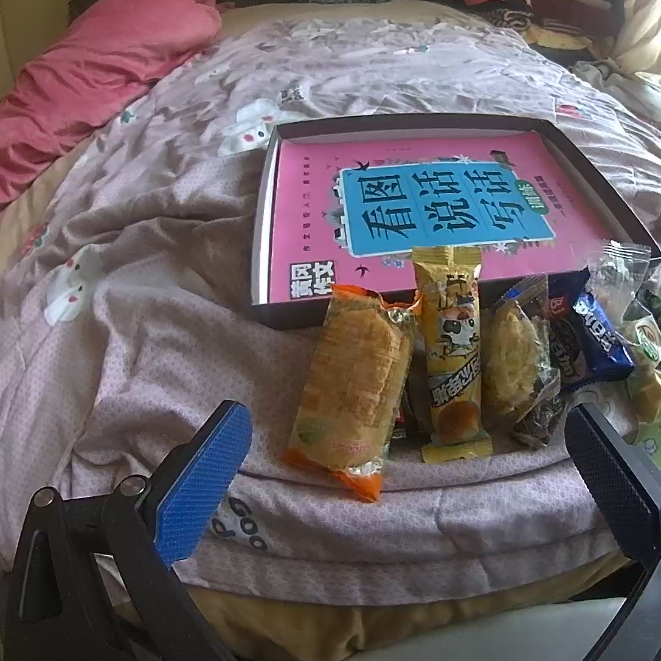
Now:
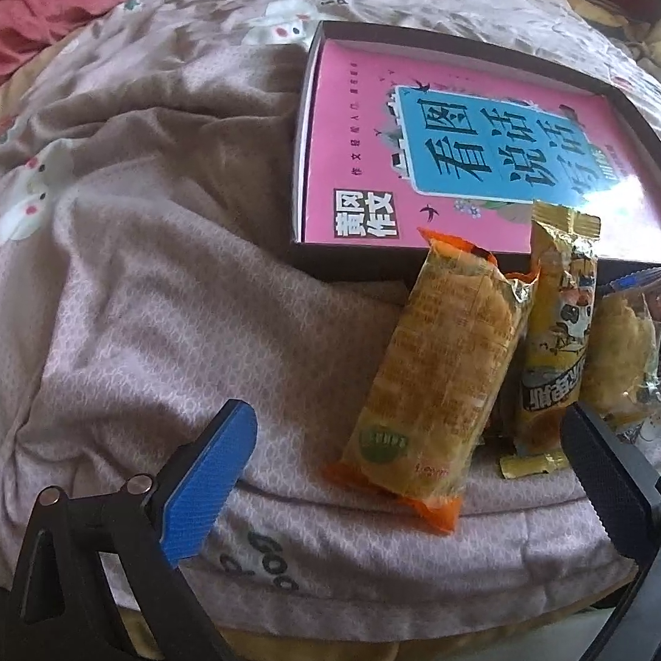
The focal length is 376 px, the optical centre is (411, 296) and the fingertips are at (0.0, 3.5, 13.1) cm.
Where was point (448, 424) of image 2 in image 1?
[351, 412]
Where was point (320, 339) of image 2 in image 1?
[277, 368]
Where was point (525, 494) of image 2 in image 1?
[437, 473]
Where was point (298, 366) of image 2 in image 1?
[266, 389]
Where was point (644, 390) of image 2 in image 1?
[538, 381]
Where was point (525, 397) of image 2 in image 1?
[431, 397]
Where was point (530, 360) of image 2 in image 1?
[428, 367]
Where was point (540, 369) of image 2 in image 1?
[436, 373]
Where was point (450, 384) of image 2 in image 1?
[350, 384]
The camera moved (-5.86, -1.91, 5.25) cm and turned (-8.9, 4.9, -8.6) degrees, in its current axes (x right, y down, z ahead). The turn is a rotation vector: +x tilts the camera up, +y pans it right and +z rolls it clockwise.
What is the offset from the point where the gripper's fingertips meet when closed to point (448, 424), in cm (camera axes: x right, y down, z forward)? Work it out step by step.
In image 1: (351, 412)
Lens distortion: small
Corrected for the turn = (351, 412) rotated by (8.9, -4.9, 8.6) degrees = (308, 340)
Parallax in x = 308 − 448 = -140 px
Pixels from centre = 308 − 411 = -103 px
Depth = (focal length × move right − pixels from centre × move ahead) ÷ parallax = (376 × (-5.86) − (-103) × 5.25) ÷ (-140) = (-2203.36 − (-540.75)) ÷ (-140) = -1662.61 ÷ (-140) = 11.9 cm
Right of the camera ≈ 1.2 cm
Down from the camera ≈ 4.2 cm
Offset = (right, down, depth) − fingertips = (1.2, 4.2, 11.9) − (0.0, 3.5, 13.1) = (1.2, 0.7, -1.2) cm
Between the fingers? yes
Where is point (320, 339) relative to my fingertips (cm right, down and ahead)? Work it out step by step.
In image 1: (277, 368)
Lens distortion: too large to triangulate
Depth ≈ 13.9 cm
Right of the camera = (x − centre x) × depth ÷ focal length = (320 − 411) × 13.9 ÷ 376 = -3.4 cm
Down from the camera = (y − centre y) × depth ÷ focal length = (339 − 296) × 13.9 ÷ 376 = 1.6 cm
Offset = (right, down, depth) − fingertips = (-3.4, 1.6, 13.9) − (0.0, 3.5, 13.1) = (-3.4, -1.9, 0.8) cm
Between the fingers? maybe
